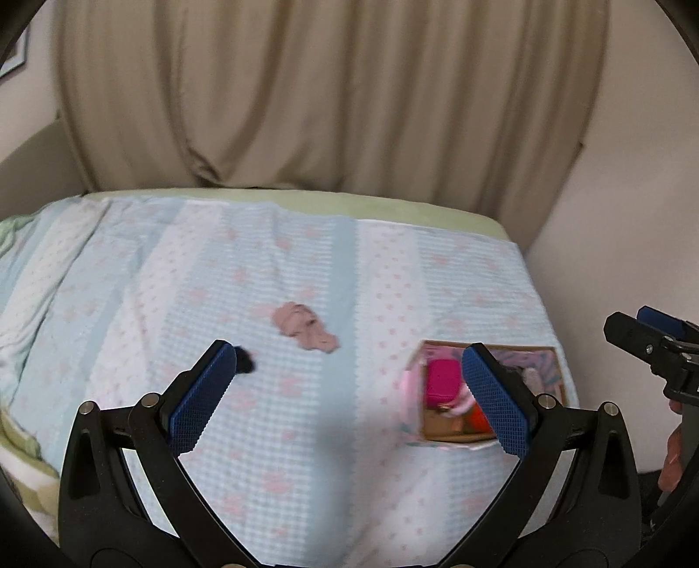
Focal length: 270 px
Query: Locate a crumpled pale pink cloth and estimate the distance from the camera (cm).
Result: (306, 328), 51 centimeters
Query: Give a pixel on a magenta pouch, and its distance along the optical axis in cm.
Result: (442, 377), 40 centimeters
Query: Need to know if point (487, 229) is further from the camera than point (554, 371). (yes/no)
Result: Yes.
Query: Could you tell me how far apart point (191, 119) and point (338, 51) really are, in cm? A rough figure will do. Digits only.
Result: 47
Query: Need depth of the open cardboard box from the camera. Measure in cm. A rough figure will do. Digits only.
Result: 37
